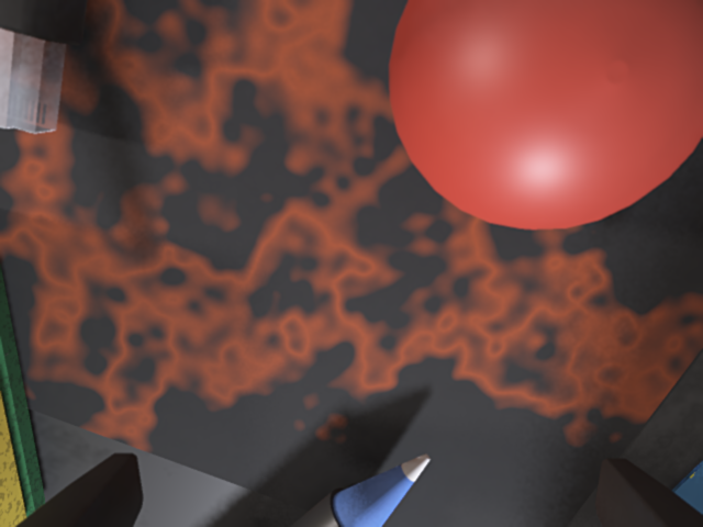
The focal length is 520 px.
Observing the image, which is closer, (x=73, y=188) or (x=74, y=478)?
(x=73, y=188)

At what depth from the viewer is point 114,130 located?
9.6 centimetres

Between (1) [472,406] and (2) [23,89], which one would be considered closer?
(2) [23,89]

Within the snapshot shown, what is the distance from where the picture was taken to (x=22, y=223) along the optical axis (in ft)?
0.33

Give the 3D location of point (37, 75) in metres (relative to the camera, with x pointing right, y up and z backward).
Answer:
(-0.050, 0.030, -0.083)

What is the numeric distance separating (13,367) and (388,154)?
0.09 meters

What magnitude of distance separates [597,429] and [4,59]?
0.13 meters

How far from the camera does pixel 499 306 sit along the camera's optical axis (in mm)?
108

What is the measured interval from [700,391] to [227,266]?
106mm

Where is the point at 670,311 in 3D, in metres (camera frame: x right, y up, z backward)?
(0.066, -0.010, -0.108)

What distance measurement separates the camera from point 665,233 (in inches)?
4.06

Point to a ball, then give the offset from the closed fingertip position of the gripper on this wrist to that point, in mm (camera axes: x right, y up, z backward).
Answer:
(547, 102), offset (18, 55, 37)

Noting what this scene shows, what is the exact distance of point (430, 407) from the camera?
0.12m

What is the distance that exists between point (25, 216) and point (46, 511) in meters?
0.06

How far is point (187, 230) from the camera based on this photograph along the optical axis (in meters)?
0.10

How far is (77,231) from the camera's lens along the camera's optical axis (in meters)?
0.10

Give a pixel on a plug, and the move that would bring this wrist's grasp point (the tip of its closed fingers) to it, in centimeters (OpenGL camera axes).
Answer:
(35, 59), offset (-5.2, 7.0, 1.0)

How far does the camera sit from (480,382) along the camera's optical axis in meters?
0.11
